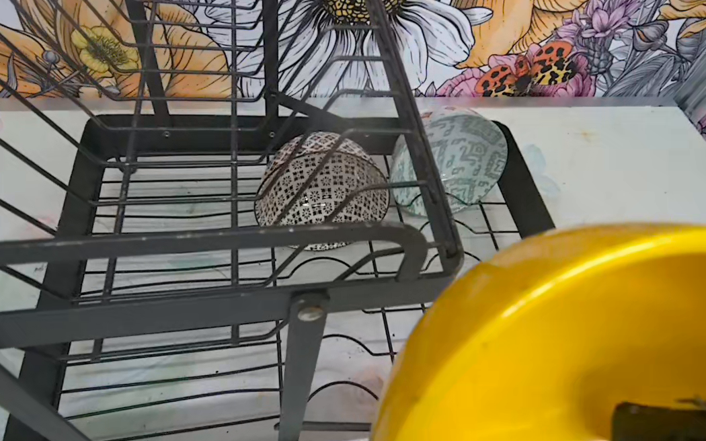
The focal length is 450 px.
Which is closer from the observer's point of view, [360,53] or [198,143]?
[198,143]

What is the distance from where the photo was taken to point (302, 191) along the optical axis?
1.191 feet

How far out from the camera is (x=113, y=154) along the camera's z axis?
0.442m

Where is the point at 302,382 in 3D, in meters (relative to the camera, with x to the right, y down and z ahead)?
(-0.021, 0.064, 0.195)

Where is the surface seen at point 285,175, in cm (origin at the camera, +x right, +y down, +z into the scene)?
(-5.4, -3.5, 36.7)

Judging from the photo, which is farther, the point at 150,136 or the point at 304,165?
the point at 150,136

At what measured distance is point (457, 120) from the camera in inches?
17.66

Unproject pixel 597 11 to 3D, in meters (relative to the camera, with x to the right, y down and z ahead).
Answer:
(0.315, -0.253, 0.565)

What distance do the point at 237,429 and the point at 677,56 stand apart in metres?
0.755

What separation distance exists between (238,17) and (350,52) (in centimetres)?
13.4

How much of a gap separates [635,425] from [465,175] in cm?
38.3

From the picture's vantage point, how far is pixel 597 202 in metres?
0.536

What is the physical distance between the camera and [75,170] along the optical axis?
37.6cm

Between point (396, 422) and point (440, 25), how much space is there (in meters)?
0.539

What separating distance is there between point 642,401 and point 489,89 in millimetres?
575

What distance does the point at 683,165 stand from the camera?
600 millimetres

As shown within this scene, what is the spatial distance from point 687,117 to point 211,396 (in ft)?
2.654

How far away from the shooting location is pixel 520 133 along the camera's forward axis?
0.585 metres

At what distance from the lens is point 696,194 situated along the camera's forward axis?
0.571m

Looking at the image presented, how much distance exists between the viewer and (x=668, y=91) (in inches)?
28.07

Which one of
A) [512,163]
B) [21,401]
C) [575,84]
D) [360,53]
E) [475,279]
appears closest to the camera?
[475,279]

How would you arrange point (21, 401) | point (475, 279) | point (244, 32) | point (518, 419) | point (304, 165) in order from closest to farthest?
point (475, 279) < point (518, 419) < point (21, 401) < point (304, 165) < point (244, 32)
